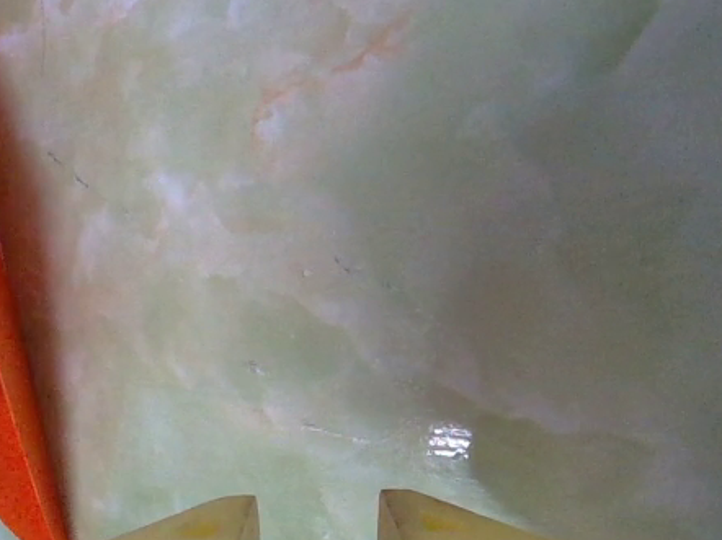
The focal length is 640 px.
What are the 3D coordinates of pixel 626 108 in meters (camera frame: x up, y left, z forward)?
(0.018, -0.030, 0.075)

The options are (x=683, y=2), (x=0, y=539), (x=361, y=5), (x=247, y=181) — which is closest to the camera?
(x=683, y=2)

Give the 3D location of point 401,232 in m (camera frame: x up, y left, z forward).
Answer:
(0.006, -0.006, 0.097)

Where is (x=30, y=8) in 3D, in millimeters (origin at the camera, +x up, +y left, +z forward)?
(61, 77, 142)

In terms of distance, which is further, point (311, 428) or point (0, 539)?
point (0, 539)

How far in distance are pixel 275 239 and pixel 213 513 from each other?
4.9 cm

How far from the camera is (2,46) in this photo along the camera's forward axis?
154mm

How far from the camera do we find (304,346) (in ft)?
0.380

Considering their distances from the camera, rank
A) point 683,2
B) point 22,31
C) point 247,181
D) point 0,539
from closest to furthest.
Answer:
point 683,2
point 247,181
point 22,31
point 0,539

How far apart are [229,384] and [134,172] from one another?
50 mm

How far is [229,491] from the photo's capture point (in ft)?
0.467

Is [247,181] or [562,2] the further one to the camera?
[247,181]

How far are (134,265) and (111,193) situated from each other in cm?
1.7

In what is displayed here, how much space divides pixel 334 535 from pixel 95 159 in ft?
0.318

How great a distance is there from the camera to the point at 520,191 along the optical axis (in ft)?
0.278

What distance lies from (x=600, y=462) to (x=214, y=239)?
0.254 feet

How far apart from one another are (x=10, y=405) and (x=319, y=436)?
113mm

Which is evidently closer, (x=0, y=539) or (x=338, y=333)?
(x=338, y=333)

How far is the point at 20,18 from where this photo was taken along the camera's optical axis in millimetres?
145

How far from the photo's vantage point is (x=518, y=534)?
0.251 feet

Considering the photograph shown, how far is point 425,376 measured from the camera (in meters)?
0.101

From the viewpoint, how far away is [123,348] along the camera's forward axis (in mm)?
155

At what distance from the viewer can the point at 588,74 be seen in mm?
76
